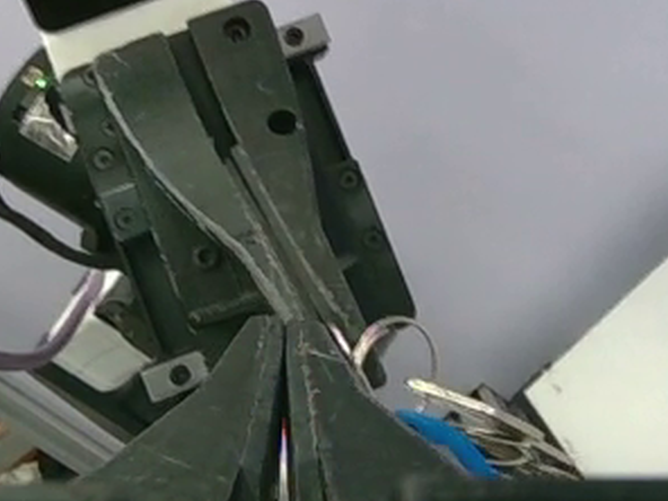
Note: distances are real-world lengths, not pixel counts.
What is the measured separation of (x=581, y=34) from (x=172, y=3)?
615 mm

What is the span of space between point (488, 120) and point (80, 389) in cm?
44.2

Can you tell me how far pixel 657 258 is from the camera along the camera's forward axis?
35.70 inches

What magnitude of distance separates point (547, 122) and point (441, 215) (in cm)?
13.0

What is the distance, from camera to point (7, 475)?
41.27 inches

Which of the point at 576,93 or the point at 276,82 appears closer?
the point at 276,82

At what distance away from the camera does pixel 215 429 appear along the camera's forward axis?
0.094m

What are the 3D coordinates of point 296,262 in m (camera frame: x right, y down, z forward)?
(-0.008, 0.003, 0.194)

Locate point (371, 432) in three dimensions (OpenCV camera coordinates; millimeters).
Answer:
(4, 19, 95)

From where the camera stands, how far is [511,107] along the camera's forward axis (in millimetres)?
818

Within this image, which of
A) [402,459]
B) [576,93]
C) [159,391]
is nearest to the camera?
[402,459]

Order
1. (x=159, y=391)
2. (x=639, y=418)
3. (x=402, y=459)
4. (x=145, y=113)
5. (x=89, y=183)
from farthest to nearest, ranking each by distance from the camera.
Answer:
1. (x=639, y=418)
2. (x=89, y=183)
3. (x=159, y=391)
4. (x=145, y=113)
5. (x=402, y=459)

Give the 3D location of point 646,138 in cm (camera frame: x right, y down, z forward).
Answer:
(29.8, -10.7, 85.5)

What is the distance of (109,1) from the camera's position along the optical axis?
0.260 m

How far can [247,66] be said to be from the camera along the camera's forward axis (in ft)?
0.779

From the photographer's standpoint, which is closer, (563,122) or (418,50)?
(418,50)

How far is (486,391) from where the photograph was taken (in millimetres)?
925

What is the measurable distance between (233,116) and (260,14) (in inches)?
1.37

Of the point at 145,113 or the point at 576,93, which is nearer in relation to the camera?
the point at 145,113

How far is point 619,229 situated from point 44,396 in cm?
57.3

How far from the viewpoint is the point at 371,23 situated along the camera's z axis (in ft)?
2.510

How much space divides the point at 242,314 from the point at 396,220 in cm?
61.2

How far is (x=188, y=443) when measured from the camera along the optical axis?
9.0cm
